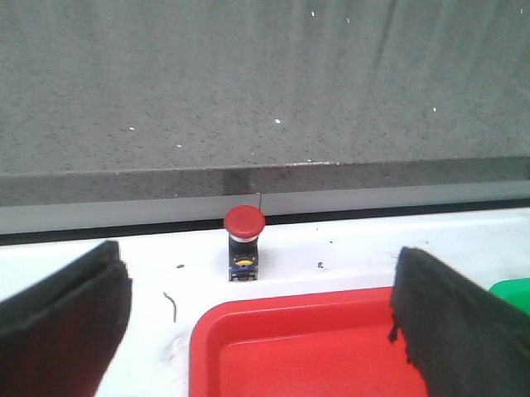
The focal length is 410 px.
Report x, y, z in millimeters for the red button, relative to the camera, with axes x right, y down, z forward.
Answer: (-20, 37, 378)
